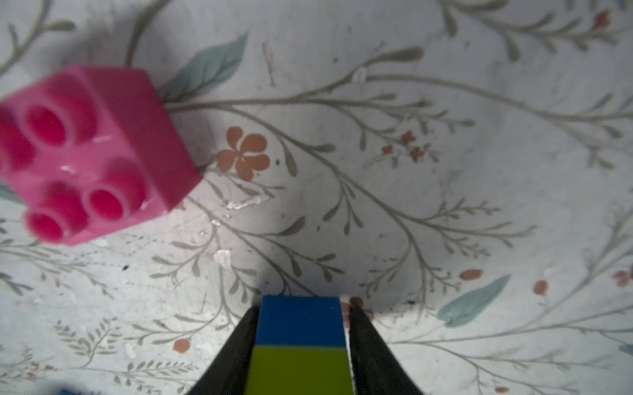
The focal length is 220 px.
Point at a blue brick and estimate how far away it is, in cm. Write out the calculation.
Position in the image: (297, 321)
Opposite edges: (258, 320), (342, 322)
Size in the image = sqrt((342 - 258)^2 + (322 - 320)^2) = 84 px
True size: about 3.1 cm
Depth = focal length * true size / size in the image = 220 * 3.1 / 84 = 8.1 cm
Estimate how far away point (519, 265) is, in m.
0.085
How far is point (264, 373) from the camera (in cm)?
6.9
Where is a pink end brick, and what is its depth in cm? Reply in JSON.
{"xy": [97, 165], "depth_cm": 4.8}
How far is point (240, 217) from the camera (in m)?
0.076
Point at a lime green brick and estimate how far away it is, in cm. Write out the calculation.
Position in the image: (288, 371)
Opposite edges: (249, 370), (349, 370)
Size in the image = 349 - 249 = 100 px
True size: about 3.2 cm
Depth = focal length * true size / size in the image = 220 * 3.2 / 100 = 7.0 cm
